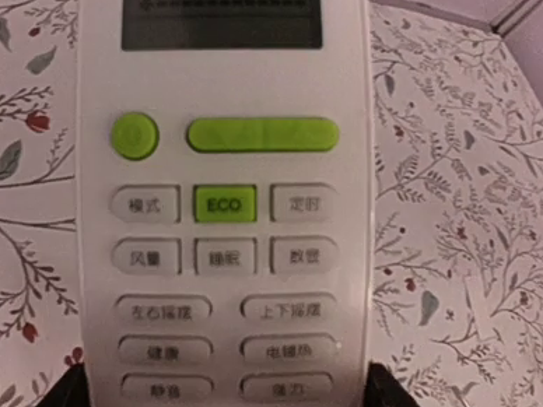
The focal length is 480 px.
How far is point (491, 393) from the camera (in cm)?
32.1
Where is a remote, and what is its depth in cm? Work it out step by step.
Position in the image: (223, 154)
Edges: (77, 178), (371, 178)
Apparent size = 371 - 77 = 294 px
Real size ≈ 5.2 cm
Distance from the camera = focal length * real size / apparent size = 480 * 5.2 / 294 = 8.5 cm
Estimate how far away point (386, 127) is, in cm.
42.8
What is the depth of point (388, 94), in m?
0.46
